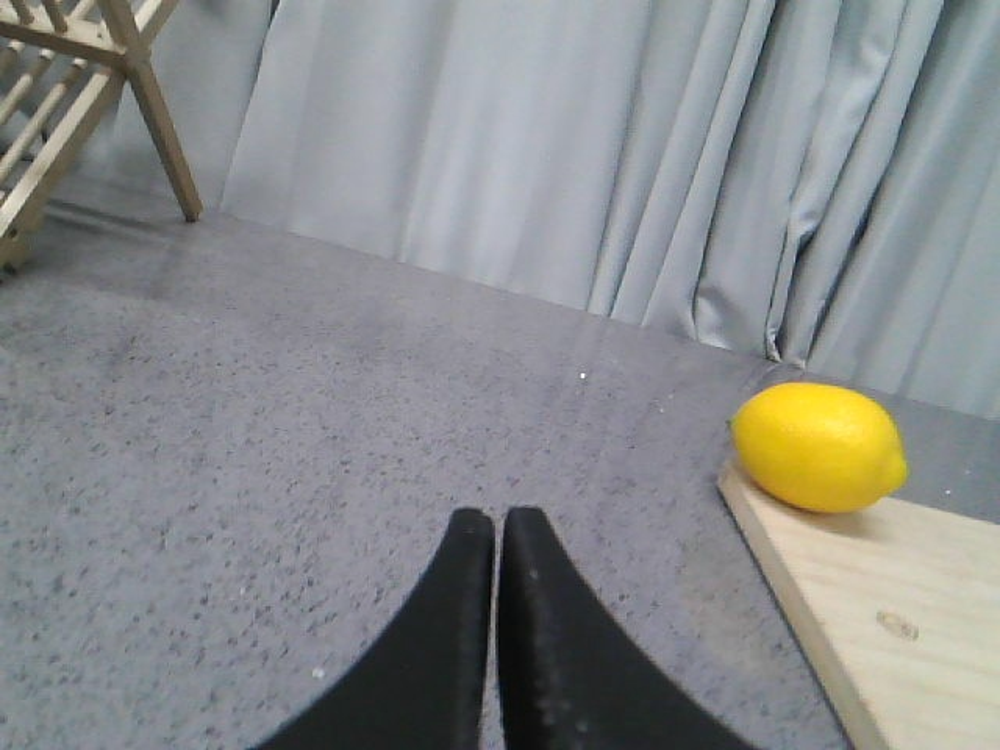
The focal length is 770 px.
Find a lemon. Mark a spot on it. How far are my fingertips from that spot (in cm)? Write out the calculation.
Where the fingertips would meet: at (498, 562), depth ≈ 11.6 cm
Lemon: at (821, 446), depth ≈ 39.3 cm
Ahead = object depth - fingertip depth = 39.3 - 11.6 = 27.7 cm
Right of the fingertips ≈ 16.3 cm
Down from the fingertips ≈ 1.9 cm
Total distance = √(ahead² + right² + down²) = √(27.7² + 16.3² + 1.9²) = 32.2 cm
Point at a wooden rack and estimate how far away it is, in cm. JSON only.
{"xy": [105, 38], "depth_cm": 52.0}
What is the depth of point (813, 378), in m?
0.782
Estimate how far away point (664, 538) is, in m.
0.391
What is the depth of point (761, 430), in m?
0.415
